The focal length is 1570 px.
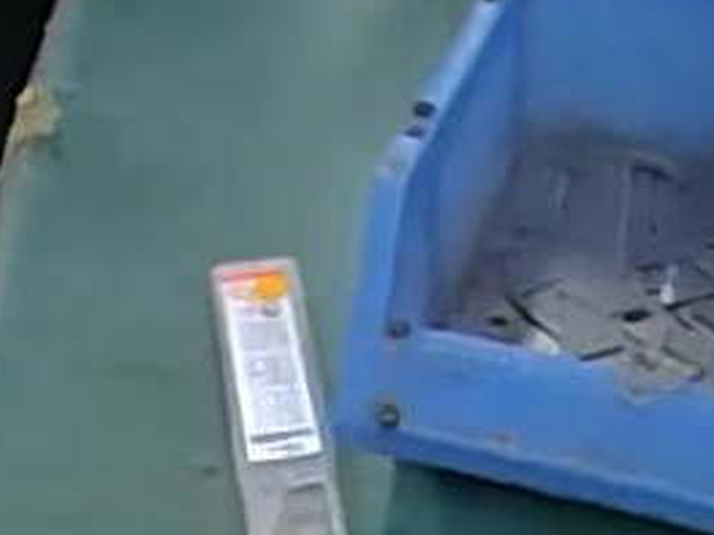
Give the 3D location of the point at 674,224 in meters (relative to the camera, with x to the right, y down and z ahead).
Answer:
(0.101, -0.014, 0.494)

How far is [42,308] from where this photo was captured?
1.546ft

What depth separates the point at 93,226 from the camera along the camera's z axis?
49.3 centimetres

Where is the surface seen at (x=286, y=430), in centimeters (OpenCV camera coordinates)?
(-1.8, 4.2, 41.2)

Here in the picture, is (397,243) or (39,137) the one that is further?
(39,137)

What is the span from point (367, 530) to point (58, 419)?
0.315ft

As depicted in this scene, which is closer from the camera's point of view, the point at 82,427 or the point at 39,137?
the point at 82,427

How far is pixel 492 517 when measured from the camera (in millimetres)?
391

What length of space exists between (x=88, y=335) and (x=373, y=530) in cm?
11.4

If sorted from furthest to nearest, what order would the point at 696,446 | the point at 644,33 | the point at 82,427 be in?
the point at 644,33 → the point at 82,427 → the point at 696,446

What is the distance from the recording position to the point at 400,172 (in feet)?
1.287

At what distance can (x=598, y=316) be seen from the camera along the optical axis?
44.5 cm

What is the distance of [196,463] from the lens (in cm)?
41.7

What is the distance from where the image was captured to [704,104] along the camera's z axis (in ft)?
1.624

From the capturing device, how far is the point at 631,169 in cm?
50.9

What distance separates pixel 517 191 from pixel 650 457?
142 mm

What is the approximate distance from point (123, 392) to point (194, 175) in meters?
0.087

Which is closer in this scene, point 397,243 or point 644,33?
point 397,243

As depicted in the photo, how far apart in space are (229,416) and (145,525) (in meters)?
0.036

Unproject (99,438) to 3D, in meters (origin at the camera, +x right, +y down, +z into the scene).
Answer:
(-0.069, 0.046, 0.431)

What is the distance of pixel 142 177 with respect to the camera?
1.659 ft

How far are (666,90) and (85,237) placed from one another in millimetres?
187

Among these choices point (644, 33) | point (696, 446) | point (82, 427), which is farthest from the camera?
point (644, 33)
